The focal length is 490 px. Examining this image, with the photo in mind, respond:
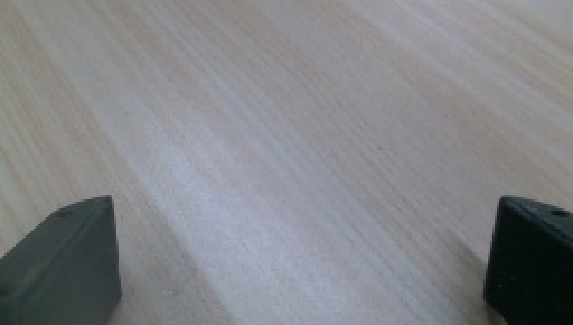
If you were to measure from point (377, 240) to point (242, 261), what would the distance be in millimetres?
31

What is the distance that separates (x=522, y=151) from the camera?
4.94 inches

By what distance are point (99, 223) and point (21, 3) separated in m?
0.104

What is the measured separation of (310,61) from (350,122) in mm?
23

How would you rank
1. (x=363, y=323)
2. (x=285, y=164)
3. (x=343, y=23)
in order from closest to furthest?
(x=363, y=323)
(x=285, y=164)
(x=343, y=23)

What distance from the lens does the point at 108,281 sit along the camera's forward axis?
83 mm

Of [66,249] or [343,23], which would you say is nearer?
[66,249]

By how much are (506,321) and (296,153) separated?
59 mm

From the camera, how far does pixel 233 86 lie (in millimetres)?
133

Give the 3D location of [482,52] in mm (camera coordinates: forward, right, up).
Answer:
(143, 55, 31)

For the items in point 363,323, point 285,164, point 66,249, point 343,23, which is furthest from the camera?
point 343,23

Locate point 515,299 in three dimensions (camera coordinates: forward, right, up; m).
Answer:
(0.083, 0.039, -0.023)

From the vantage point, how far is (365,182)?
0.389ft

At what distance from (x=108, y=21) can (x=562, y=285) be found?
134 mm

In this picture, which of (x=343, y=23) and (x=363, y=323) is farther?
(x=343, y=23)

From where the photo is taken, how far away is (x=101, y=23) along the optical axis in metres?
0.145

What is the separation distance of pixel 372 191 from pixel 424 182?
1.3 cm

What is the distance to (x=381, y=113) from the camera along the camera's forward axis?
13.0 centimetres

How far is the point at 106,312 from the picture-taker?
0.092 m

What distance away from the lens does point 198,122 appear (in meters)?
0.126

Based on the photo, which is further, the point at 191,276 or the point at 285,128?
the point at 285,128

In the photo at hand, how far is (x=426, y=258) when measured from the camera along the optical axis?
10.8 centimetres

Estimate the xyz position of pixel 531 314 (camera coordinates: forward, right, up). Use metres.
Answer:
(0.079, 0.040, -0.025)
